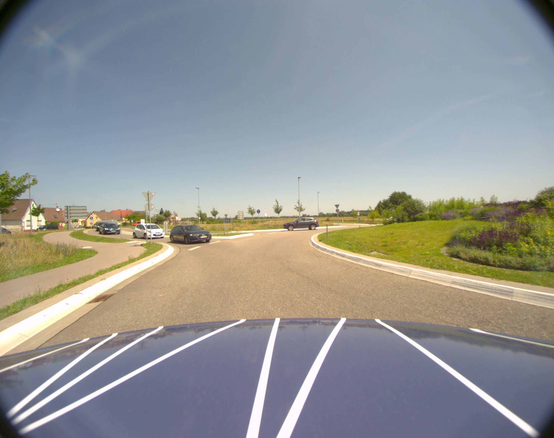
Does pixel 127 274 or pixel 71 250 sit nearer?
pixel 127 274

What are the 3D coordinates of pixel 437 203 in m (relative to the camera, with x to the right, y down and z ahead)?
(11.90, -1.28, 14.50)

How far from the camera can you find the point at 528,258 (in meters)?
4.47

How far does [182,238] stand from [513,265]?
15.9 metres

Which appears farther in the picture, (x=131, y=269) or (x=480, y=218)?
(x=480, y=218)

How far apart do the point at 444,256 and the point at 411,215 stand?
1003 centimetres

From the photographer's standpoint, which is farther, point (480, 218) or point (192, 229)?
point (192, 229)

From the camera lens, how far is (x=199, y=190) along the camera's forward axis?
38.3 metres

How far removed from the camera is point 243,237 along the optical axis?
18272 millimetres

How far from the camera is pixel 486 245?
211 inches

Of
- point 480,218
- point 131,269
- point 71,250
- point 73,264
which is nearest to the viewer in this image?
point 131,269

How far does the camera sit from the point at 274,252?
31.9ft

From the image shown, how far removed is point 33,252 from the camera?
8766 mm

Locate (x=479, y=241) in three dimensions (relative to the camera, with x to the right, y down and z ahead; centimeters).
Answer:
(562, 56, 543)

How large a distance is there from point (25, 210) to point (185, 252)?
6100 cm

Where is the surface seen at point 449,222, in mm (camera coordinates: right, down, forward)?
(10443, 73, 11845)

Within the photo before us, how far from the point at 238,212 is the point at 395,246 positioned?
68.4 metres

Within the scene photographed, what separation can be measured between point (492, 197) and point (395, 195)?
221ft

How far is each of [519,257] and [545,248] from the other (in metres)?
0.43

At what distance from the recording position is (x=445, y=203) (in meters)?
14.6

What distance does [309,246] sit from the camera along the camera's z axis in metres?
11.0

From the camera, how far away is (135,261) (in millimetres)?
8919

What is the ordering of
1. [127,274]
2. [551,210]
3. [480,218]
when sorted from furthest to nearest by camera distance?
[480,218] > [551,210] > [127,274]
